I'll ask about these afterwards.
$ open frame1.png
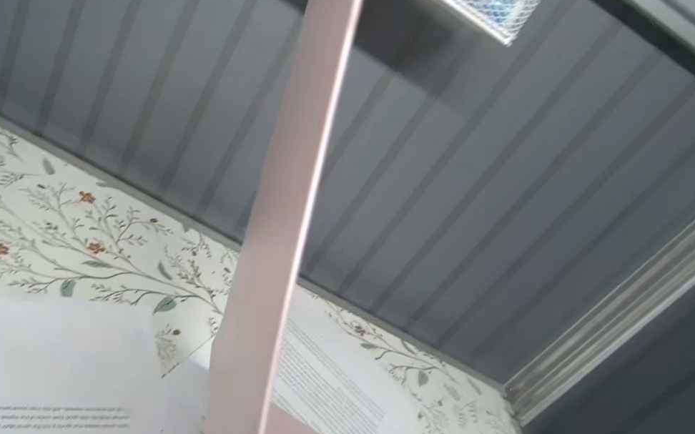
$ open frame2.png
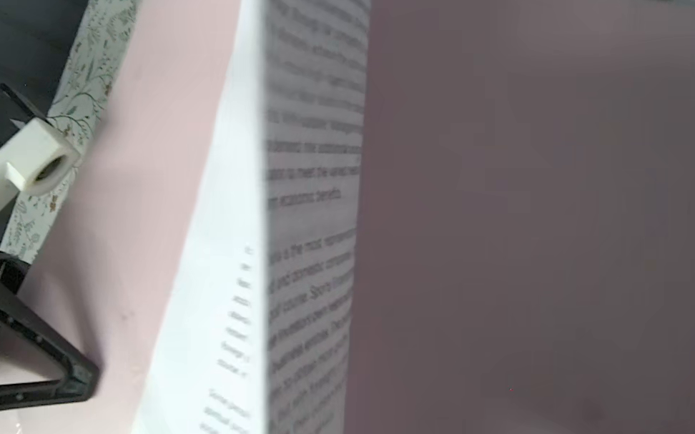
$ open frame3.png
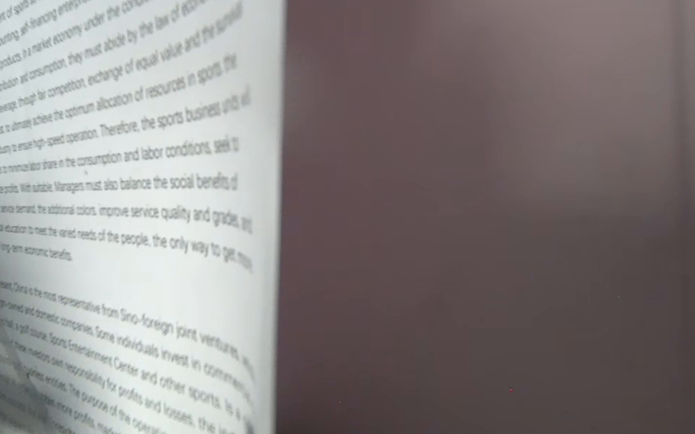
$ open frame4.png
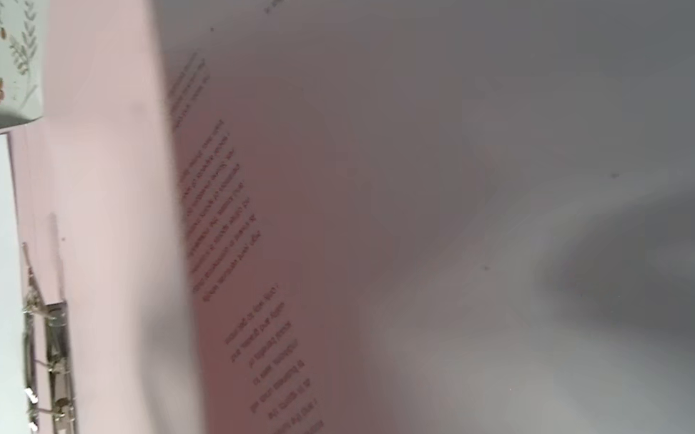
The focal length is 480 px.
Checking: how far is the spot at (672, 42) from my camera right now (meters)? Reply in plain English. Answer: The camera is separated from the spot at (672, 42) by 0.126 m.
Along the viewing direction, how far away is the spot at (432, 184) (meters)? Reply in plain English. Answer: By my estimate, the spot at (432, 184) is 0.153 m from the camera.
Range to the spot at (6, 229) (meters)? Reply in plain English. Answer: From the viewpoint of this photo, the spot at (6, 229) is 0.283 m away.
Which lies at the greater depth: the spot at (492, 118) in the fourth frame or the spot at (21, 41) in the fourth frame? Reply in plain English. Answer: Depth comparison of the spot at (492, 118) in the fourth frame and the spot at (21, 41) in the fourth frame: the farther is the spot at (21, 41) in the fourth frame.
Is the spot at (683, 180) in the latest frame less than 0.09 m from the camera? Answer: No.
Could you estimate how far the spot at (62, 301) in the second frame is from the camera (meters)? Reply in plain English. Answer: The spot at (62, 301) in the second frame sits 0.225 m from the camera.
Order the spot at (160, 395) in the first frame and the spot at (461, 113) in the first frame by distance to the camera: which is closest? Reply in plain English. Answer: Weighing the spot at (160, 395) in the first frame against the spot at (461, 113) in the first frame for camera distance, the nearer is the spot at (160, 395) in the first frame.
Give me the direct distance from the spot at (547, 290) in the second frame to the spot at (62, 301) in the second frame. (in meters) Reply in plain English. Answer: From the spot at (547, 290) in the second frame to the spot at (62, 301) in the second frame it is 0.214 m.
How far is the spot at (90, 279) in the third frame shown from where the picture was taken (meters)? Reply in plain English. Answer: From where the picture was taken, the spot at (90, 279) in the third frame shown is about 0.124 m away.
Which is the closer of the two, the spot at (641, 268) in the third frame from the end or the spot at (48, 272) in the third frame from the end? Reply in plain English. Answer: Comparing the spot at (641, 268) in the third frame from the end and the spot at (48, 272) in the third frame from the end, the smaller distance from the camera belongs to the spot at (641, 268) in the third frame from the end.
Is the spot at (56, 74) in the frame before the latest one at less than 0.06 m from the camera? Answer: No.
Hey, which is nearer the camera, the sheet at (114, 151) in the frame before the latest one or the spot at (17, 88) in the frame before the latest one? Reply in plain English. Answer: Between the sheet at (114, 151) in the frame before the latest one and the spot at (17, 88) in the frame before the latest one, the one that comes first in depth is the sheet at (114, 151) in the frame before the latest one.
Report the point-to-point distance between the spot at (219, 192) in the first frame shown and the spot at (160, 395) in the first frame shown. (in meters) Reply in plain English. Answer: The spot at (160, 395) in the first frame shown lies at a distance from the spot at (219, 192) in the first frame shown of about 0.282 m.
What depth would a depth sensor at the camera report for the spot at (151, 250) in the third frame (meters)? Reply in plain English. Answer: By my estimate, the spot at (151, 250) in the third frame is 0.111 m from the camera.
